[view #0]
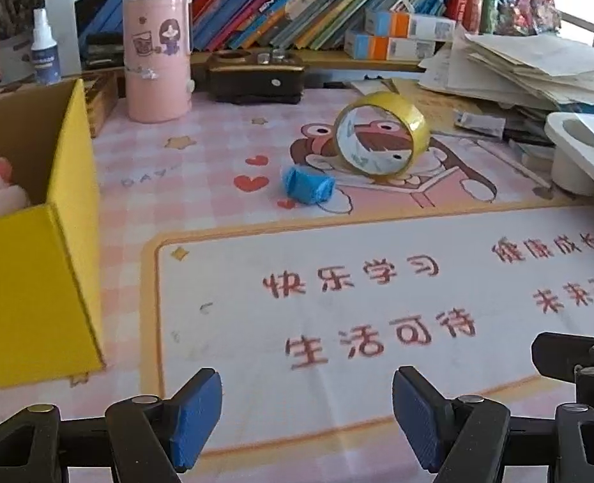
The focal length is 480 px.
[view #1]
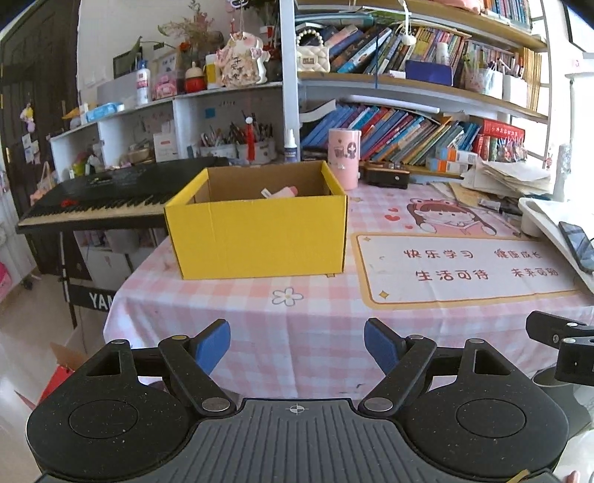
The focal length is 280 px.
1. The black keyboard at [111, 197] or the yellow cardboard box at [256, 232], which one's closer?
the yellow cardboard box
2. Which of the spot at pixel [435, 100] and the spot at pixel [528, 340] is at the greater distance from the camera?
the spot at pixel [435, 100]
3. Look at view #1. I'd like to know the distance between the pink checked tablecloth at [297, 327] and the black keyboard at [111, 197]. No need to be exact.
0.77 m
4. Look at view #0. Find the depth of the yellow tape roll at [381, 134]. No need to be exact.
0.57 m
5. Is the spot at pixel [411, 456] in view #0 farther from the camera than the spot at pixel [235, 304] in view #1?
no
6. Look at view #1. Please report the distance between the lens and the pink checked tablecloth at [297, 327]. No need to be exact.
0.34 m
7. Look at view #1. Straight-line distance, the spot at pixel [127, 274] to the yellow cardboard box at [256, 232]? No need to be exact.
1.14 m
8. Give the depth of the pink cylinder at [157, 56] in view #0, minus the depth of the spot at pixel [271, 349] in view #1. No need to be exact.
0.16 m
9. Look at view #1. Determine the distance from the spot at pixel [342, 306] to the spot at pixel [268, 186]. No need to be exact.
0.30 m
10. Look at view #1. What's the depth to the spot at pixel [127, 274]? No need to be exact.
1.17 m
